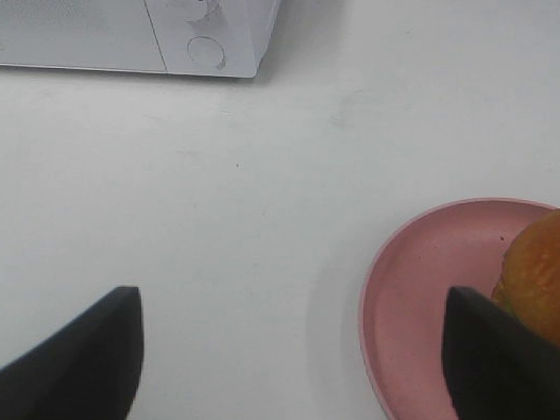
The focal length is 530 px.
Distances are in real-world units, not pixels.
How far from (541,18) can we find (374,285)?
0.393m

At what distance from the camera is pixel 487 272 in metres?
0.376

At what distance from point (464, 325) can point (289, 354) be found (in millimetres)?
263

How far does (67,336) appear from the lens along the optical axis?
0.094 meters

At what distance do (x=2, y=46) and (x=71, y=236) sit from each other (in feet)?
0.804

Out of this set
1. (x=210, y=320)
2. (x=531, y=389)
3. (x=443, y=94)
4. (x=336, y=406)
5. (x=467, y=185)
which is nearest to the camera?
(x=531, y=389)

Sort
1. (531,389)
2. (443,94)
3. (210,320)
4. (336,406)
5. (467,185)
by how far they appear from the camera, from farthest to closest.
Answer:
(443,94) > (467,185) > (210,320) > (336,406) > (531,389)

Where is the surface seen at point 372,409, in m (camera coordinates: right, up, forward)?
(0.057, -0.123, 0.334)

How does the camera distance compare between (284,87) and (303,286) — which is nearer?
(303,286)

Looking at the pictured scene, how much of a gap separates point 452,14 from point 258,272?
0.382 metres

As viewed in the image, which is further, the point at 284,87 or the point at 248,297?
the point at 284,87

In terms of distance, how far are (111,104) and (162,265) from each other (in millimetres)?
207

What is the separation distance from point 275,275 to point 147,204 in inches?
5.21

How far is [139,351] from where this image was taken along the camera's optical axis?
0.120 m

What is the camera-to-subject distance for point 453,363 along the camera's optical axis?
0.116 m

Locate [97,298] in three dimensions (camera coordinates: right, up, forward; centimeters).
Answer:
(-13.5, -6.5, 40.1)

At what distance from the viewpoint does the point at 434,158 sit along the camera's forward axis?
0.452 meters

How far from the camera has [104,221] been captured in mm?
443

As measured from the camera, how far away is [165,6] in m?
0.471

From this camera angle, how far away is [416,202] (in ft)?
1.392

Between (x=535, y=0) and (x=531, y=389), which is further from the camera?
(x=535, y=0)

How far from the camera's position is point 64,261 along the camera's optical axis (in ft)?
1.389

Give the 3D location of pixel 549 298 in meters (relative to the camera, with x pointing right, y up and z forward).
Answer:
(0.143, -0.047, 0.283)
